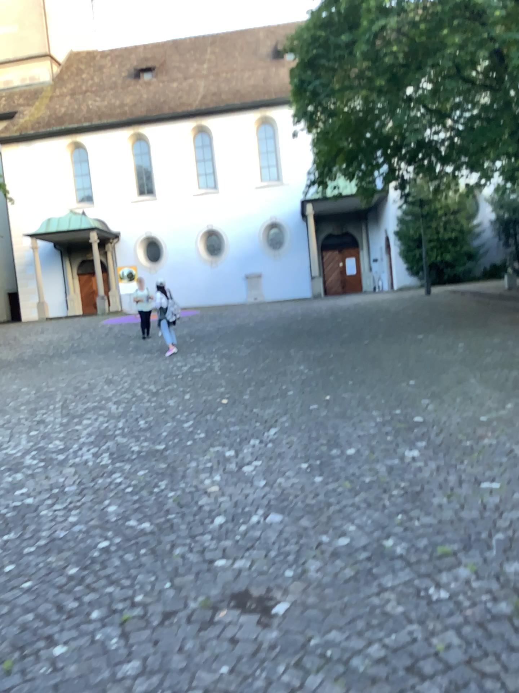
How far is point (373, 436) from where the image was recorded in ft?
16.2

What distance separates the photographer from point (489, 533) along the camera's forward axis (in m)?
3.06

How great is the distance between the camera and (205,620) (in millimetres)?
2531

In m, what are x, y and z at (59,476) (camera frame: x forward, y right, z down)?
(4.70, -1.64, 1.13)

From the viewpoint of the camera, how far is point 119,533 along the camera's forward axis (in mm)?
3562

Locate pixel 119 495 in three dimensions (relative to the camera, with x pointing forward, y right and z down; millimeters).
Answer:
(4199, -1025, 1149)

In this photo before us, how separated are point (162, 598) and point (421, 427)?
9.75 feet

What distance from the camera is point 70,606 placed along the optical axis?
275 centimetres

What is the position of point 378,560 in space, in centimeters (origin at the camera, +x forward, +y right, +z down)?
(290, 61, 112)

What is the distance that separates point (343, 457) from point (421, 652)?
7.79 ft

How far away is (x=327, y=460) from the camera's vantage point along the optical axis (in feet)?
14.7

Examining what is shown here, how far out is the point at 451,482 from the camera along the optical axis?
149 inches

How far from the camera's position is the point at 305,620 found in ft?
8.05

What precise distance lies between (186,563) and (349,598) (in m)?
0.95

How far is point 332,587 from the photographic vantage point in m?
2.69
